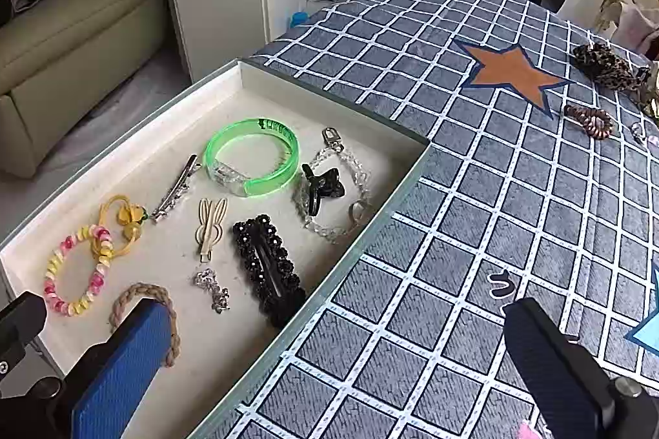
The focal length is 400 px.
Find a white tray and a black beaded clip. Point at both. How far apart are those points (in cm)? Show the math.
White tray: pixel (230, 350), depth ≈ 22.5 cm
Black beaded clip: pixel (266, 260), depth ≈ 25.7 cm
Offset across the image ≈ 5.6 cm
Depth offset = 25.7 - 22.5 = 3.2 cm
Straight-line distance = √(offset across the image² + depth offset²) = √(5.6² + 3.2²) = 6.4 cm
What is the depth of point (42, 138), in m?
0.836
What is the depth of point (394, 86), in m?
0.398
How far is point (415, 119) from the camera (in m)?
0.364
